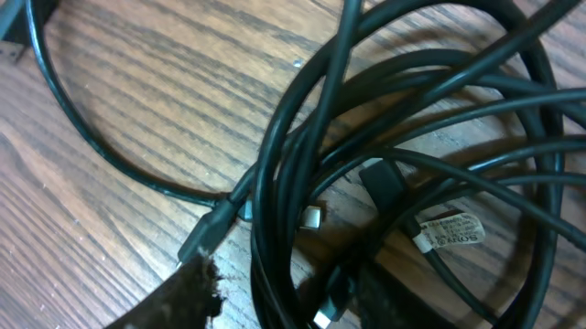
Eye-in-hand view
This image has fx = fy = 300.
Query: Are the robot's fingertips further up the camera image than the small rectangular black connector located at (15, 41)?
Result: no
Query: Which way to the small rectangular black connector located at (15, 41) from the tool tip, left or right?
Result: left
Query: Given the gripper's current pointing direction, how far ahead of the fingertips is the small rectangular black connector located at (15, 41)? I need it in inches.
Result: 3.0 in
